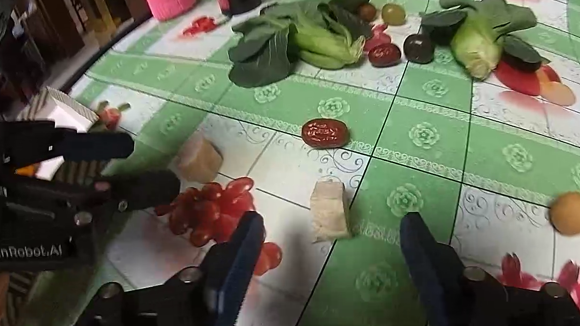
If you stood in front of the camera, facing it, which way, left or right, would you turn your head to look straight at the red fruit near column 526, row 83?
left

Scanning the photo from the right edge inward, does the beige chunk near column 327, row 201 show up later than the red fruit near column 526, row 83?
yes

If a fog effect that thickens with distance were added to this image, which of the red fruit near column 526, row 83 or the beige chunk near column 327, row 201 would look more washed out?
the red fruit

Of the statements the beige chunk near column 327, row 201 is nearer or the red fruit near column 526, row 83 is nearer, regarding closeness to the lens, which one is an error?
the red fruit is nearer

